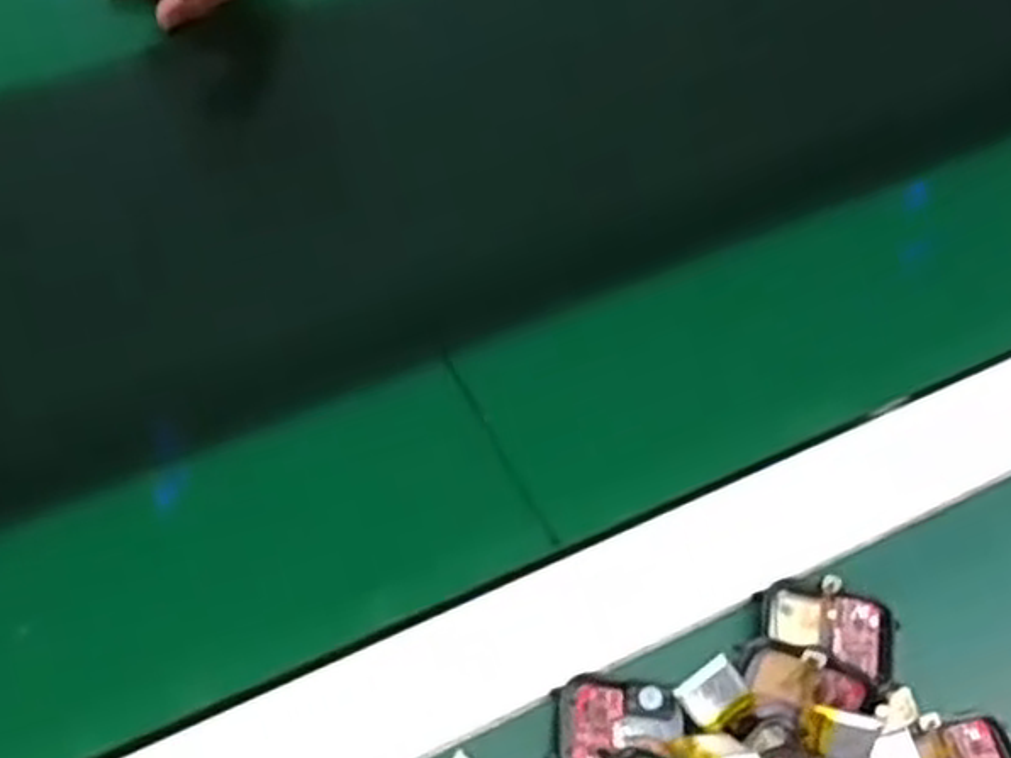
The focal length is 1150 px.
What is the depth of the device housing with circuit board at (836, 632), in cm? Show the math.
Edges: (762, 595), (893, 653)
True size ~ 4.8 cm
Apparent size = sqrt((893 - 762)**2 + (653 - 595)**2) = 143 px
Depth = focal length * true size / apparent size = 1150 * 4.8 / 143 = 38.6 cm
